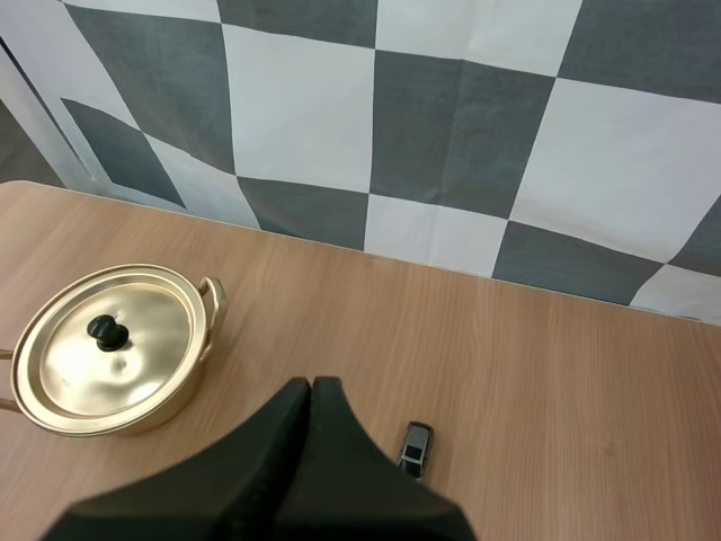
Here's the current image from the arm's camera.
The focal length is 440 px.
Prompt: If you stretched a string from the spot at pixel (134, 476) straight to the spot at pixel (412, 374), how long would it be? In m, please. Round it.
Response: 0.28 m

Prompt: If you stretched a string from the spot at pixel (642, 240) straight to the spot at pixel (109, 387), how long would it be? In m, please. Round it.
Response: 0.51 m

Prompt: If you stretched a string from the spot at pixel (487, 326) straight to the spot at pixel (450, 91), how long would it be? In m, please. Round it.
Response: 0.25 m

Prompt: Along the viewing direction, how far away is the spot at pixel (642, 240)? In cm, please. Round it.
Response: 42 cm

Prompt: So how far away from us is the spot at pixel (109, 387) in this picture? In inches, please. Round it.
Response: 15 in

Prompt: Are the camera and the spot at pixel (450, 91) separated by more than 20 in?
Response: no

